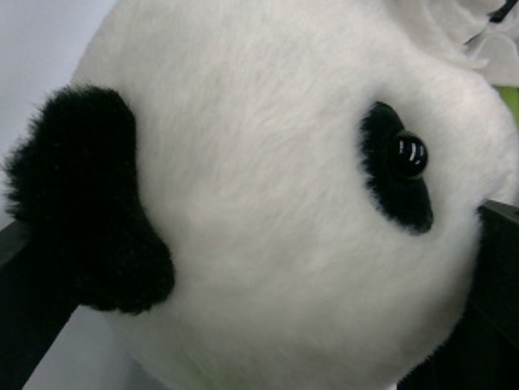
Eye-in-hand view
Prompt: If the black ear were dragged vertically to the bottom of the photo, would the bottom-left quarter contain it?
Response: yes

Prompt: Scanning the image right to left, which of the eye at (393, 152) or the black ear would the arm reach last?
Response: the black ear

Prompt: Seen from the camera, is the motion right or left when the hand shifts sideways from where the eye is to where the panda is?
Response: left

